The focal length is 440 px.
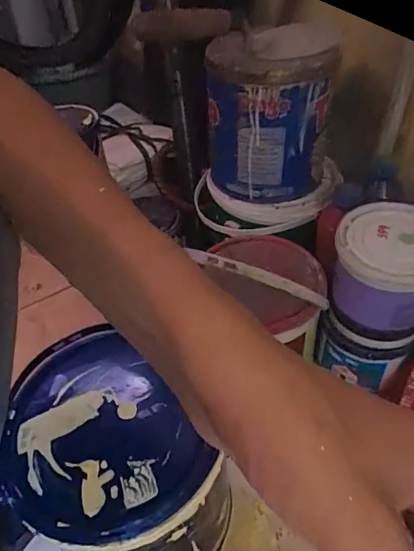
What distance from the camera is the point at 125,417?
353 mm

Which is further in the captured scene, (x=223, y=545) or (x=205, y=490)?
(x=223, y=545)

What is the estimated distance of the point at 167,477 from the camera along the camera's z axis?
0.316 metres

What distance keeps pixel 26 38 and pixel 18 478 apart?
62.9cm

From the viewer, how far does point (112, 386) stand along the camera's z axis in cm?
37.0

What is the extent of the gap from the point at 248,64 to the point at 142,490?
0.392m

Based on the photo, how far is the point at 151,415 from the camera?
35.1 cm

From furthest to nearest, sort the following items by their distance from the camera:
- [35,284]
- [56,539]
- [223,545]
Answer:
[35,284]
[223,545]
[56,539]

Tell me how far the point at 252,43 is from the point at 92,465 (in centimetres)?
45.0

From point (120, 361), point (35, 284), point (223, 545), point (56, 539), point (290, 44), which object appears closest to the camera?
point (56, 539)

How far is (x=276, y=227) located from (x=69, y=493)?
36.1 centimetres

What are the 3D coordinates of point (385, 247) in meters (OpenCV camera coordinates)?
(0.173, -0.027, 0.426)

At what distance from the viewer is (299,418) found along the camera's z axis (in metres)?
0.146

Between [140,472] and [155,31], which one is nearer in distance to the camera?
[140,472]

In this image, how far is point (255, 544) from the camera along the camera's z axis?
44.8cm

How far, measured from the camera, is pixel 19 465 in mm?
335

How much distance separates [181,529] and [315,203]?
1.228ft

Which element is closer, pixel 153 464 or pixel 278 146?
pixel 153 464

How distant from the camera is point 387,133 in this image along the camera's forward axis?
0.542 m

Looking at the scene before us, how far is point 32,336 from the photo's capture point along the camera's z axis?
659 mm

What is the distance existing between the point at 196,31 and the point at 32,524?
0.465 meters

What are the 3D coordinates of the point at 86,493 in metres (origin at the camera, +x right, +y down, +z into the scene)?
(-0.085, 0.154, 0.310)

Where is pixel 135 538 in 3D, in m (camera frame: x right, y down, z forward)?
(-0.048, 0.177, 0.296)
